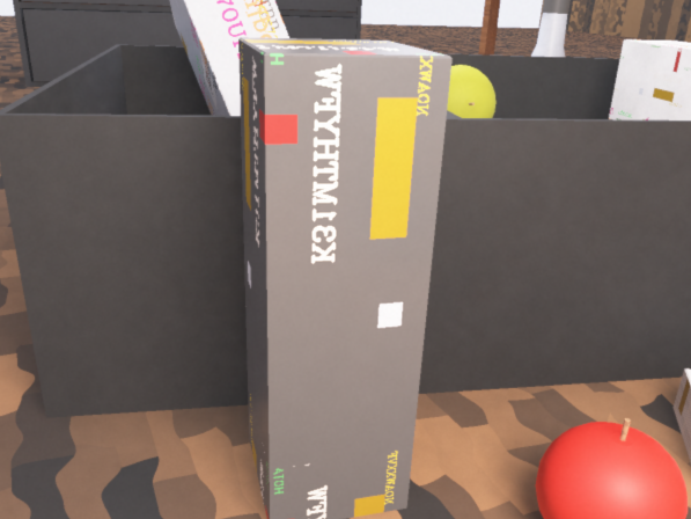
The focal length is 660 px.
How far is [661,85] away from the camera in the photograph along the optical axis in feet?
2.027

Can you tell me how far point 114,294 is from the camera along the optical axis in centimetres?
35.1

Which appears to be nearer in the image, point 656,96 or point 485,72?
point 656,96

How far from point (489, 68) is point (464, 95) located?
0.141 m

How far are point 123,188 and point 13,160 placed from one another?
51 mm

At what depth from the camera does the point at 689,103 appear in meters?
0.581

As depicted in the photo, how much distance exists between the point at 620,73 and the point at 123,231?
55.3 centimetres

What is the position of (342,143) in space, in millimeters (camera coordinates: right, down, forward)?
(-1, -42, 238)

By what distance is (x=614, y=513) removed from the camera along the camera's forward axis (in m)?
0.260

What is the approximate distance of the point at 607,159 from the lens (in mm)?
370

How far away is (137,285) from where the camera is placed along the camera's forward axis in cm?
35.1

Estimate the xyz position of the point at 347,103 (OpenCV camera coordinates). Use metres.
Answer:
(0.001, -0.055, 0.233)

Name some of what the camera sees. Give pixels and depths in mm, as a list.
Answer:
- box [337, 265]: 255 mm

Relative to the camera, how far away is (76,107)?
0.463 metres

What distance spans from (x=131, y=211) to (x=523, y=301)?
0.231 metres

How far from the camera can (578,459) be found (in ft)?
0.903
